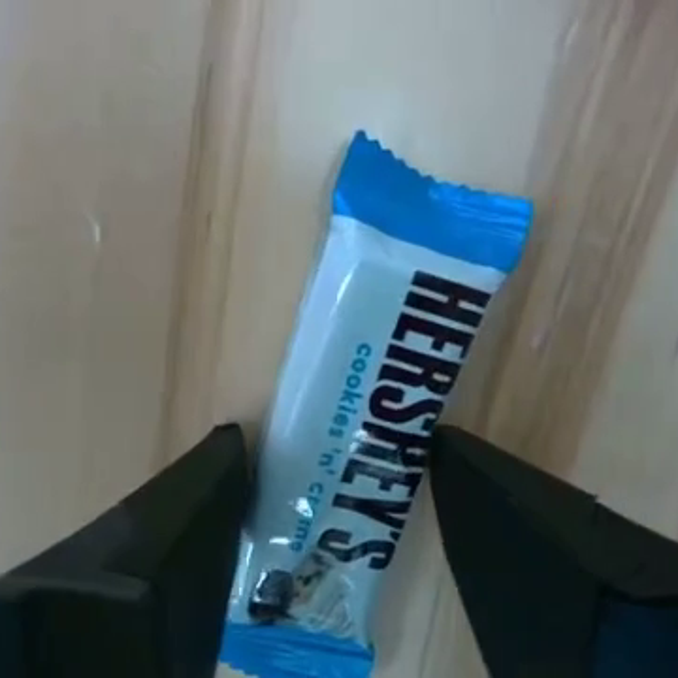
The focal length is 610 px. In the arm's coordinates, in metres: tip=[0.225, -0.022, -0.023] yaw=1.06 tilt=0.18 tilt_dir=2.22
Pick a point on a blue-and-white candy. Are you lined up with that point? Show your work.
Blue-and-white candy: pixel (381, 405)
Where the gripper would land: (338, 451)
Offset right in the picture ~ 0.003 m
Offset up in the picture ~ 0.014 m
Picture right, in the arm's axes = (cos(yaw), sin(yaw)) = (cos(1.06), sin(1.06)) = (0.489, 0.872)
Picture up, in the arm's axes = (-sin(yaw), cos(yaw)) = (-0.872, 0.489)
Move = offset right * picture right + offset up * picture up = 0.003 * (0.489, 0.872) + 0.014 * (-0.872, 0.489) = (-0.011, 0.009) m
Goal = tip + move = (0.225, -0.022) + (-0.011, 0.009) = (0.214, -0.013) m
Length of the move = sqrt((-0.011)**2 + 0.009**2) = 0.014 m
Lined up (within 0.02 m)? 0.014 < 0.02, so yes
